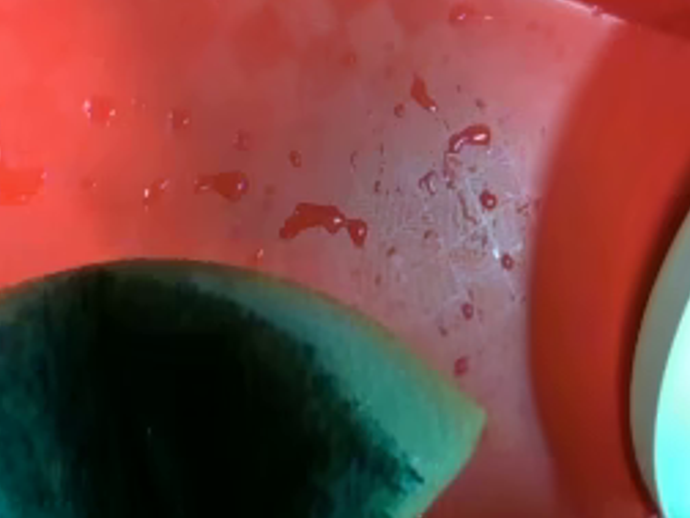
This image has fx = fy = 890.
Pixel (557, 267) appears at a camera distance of 241 millimetres.
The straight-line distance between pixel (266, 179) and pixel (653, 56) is 106 millimetres.
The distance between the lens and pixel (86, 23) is 167 millimetres.
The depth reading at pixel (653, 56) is 236 millimetres.
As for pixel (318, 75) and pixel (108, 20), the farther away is pixel (318, 75).
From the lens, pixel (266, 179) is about 195 millimetres away.
